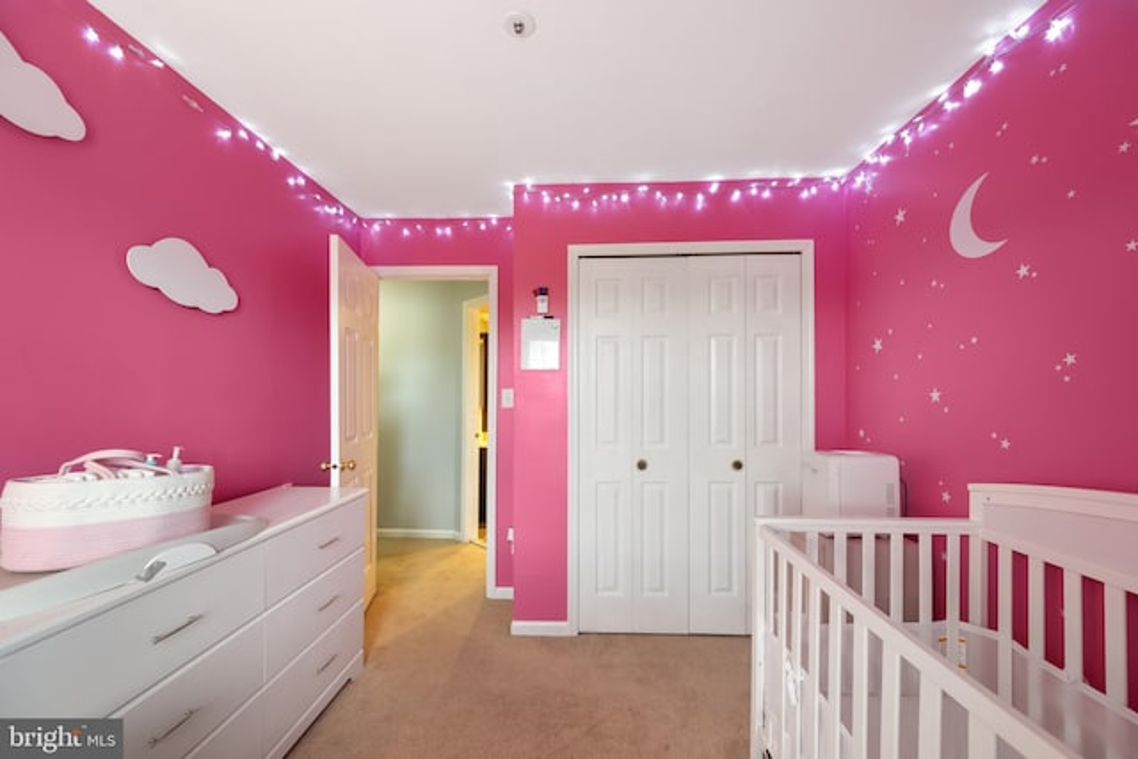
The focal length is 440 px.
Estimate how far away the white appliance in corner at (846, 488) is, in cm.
180.2
